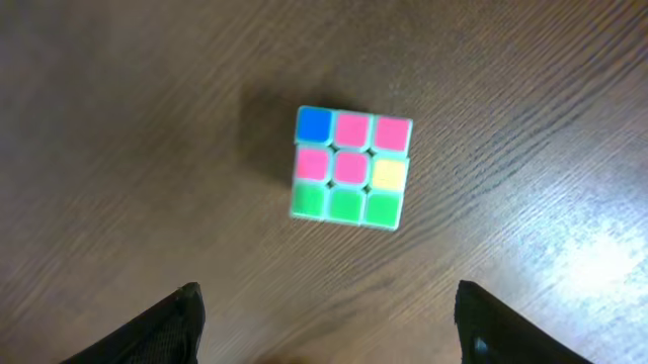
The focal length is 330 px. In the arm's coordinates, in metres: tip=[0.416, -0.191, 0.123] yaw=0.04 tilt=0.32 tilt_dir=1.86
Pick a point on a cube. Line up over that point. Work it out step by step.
Cube: pixel (351, 161)
Where the gripper would land: (337, 208)
Offset right in the picture ~ 0.008 m
Offset up in the picture ~ 0.036 m
Picture right, in the arm's axes = (cos(yaw), sin(yaw)) = (cos(0.04), sin(0.04)) = (0.999, 0.040)
Picture up, in the arm's axes = (-sin(yaw), cos(yaw)) = (-0.040, 0.999)
Move = offset right * picture right + offset up * picture up = 0.008 * (0.999, 0.040) + 0.036 * (-0.040, 0.999) = (0.007, 0.036) m
Target = tip + move = (0.416, -0.191) + (0.007, 0.036) = (0.423, -0.155) m
Length of the move = sqrt(0.007**2 + 0.036**2) = 0.037 m
Lined up before moving (within 0.02 m)? 0.037 >= 0.02, so no
